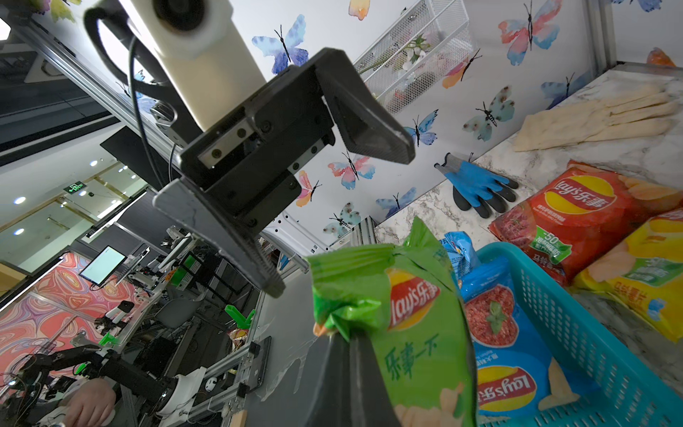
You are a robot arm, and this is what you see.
At what distance from the camera does the surface at (584, 289) appear?
A: 0.32 metres
B: 0.18 metres
A
How far from the blue work glove at (475, 183) is the surface at (176, 397)?
A: 1.82 metres
B: 1.16 metres
C: 2.84 metres
D: 0.74 metres
B
Give me the direct distance from the surface at (584, 289) to the surface at (402, 223).
A: 0.21 metres
B: 0.43 metres
C: 0.90 metres
B
Which is the more distant of the blue work glove at (475, 183) and the surface at (176, 397)?
A: the surface at (176, 397)
B: the blue work glove at (475, 183)
A
What's the distance from my viewpoint to the surface at (544, 247)?
A: 0.15 metres
B: 0.58 metres
C: 0.37 metres
D: 0.24 metres
C
Between the surface at (267, 130) and the surface at (402, 223), which is further from where the shot was taken?
A: the surface at (402, 223)
B: the surface at (267, 130)
A
Is the surface at (529, 46) at less than 1 metre from the camera?
A: Yes
B: No
A
How far does the camera sit from the surface at (535, 151)?
A: 0.57 metres
B: 1.22 metres
A
